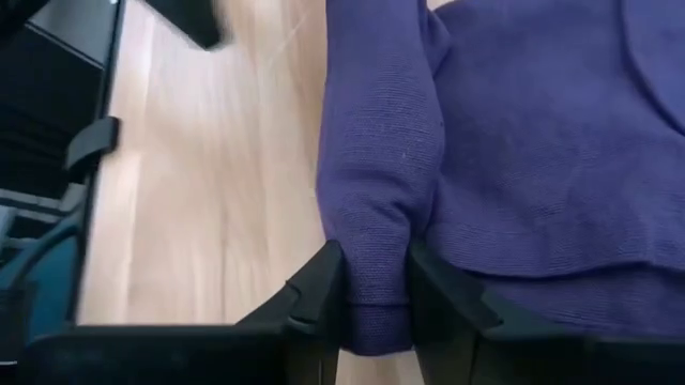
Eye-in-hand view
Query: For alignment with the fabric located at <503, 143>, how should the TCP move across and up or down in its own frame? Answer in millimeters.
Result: 46 mm right, 29 mm up
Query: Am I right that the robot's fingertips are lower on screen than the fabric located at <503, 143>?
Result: yes
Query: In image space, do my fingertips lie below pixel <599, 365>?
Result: no
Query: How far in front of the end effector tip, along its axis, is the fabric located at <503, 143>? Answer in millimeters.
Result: 24 mm
